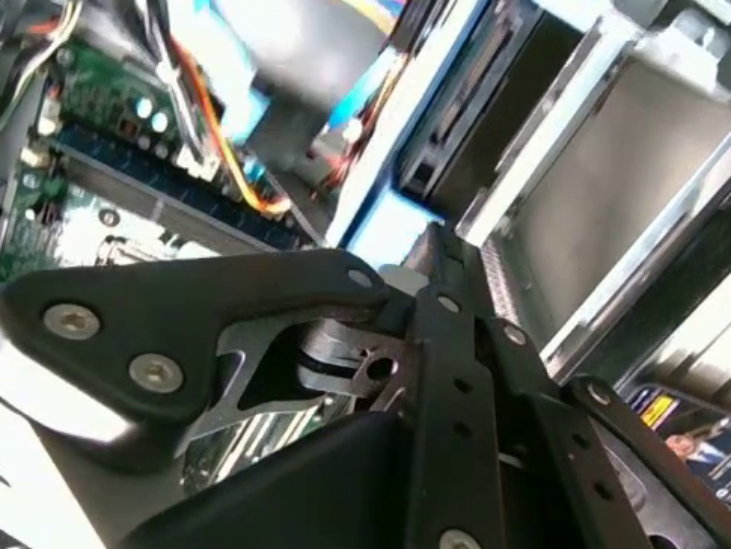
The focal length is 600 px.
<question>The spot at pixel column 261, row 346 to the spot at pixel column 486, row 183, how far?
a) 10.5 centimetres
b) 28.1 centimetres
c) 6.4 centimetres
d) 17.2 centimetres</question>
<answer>a</answer>
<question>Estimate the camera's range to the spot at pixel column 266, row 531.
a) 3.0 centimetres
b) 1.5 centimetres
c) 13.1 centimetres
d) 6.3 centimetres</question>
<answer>d</answer>
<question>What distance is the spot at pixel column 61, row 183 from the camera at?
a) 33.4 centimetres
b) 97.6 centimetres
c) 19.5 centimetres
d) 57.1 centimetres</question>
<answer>a</answer>
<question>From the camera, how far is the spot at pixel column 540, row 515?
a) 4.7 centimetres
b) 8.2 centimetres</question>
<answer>b</answer>
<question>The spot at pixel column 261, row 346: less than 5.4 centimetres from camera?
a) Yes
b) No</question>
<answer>b</answer>
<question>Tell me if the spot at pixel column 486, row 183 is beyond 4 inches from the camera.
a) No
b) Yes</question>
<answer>b</answer>
